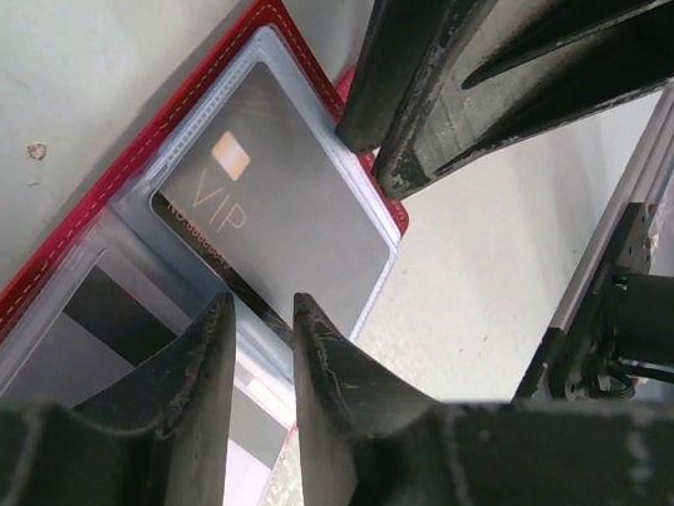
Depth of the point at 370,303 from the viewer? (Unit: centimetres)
It's about 19.1 centimetres away.
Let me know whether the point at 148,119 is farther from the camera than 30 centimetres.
no
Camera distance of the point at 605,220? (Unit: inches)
Looks like 16.9 inches.
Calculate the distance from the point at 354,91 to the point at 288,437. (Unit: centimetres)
Around 10.9 centimetres.
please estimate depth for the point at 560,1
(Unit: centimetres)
It's roughly 13.6 centimetres from the lens.
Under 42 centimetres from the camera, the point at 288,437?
yes
